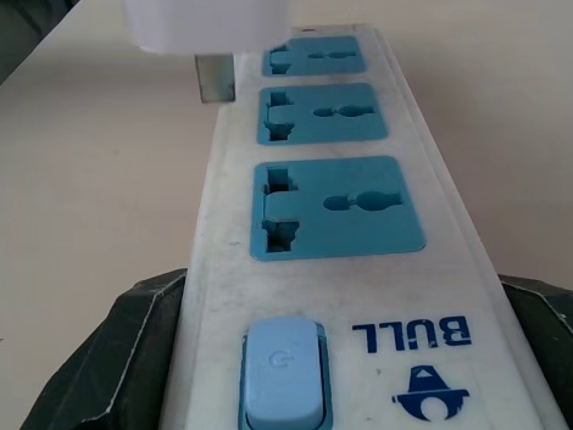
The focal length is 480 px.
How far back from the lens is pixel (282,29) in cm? 6.6 centimeters
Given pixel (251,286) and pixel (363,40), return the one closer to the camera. Pixel (251,286)
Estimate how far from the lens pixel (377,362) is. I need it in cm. 6.8 centimeters
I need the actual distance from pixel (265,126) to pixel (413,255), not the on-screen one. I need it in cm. 5.6 centimeters
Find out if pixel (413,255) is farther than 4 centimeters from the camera Yep
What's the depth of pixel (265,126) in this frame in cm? 12.2 centimeters
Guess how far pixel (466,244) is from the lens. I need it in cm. 8.4 centimeters
